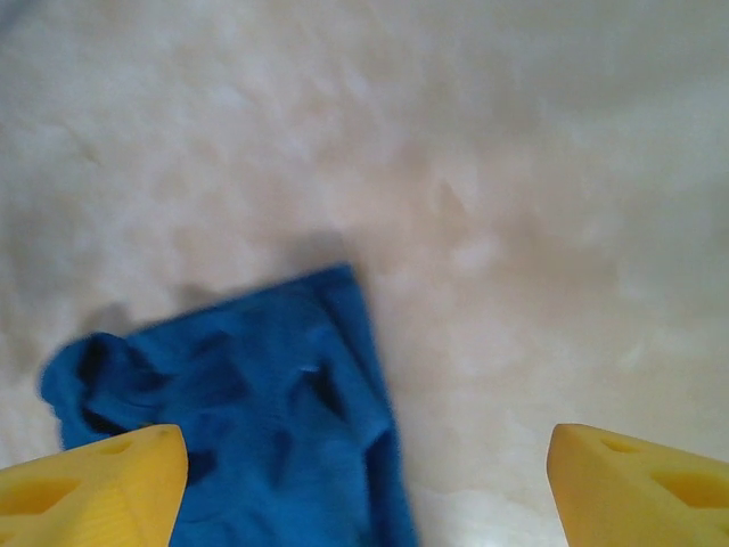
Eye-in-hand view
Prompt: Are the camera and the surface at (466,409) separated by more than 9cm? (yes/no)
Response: yes

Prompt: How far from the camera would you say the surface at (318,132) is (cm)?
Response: 18.0cm

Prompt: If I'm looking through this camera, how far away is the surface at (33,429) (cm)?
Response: 34.0cm

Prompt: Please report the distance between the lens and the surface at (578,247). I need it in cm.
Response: 13.1cm

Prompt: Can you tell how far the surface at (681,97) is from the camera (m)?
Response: 0.116m

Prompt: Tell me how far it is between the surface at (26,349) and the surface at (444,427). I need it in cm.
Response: 34.0cm

